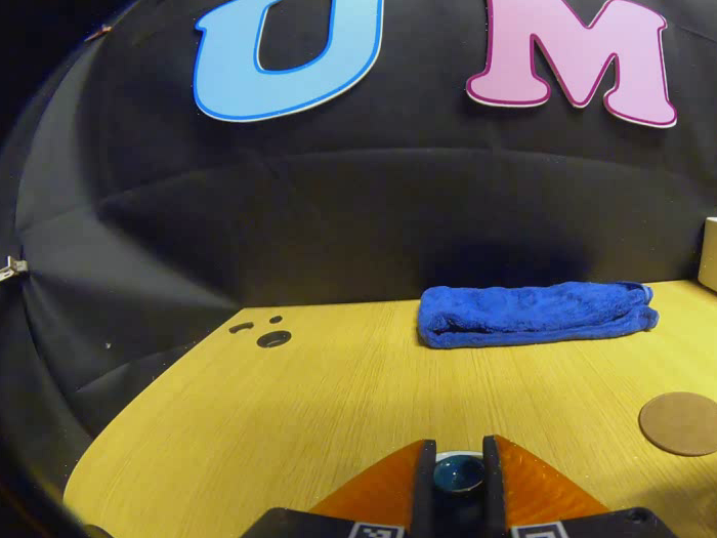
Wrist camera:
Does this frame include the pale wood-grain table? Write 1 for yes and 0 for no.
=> 1
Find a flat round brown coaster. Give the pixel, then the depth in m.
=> 685,423, 0.14 m
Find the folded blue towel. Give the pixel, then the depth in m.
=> 536,314, 0.43 m
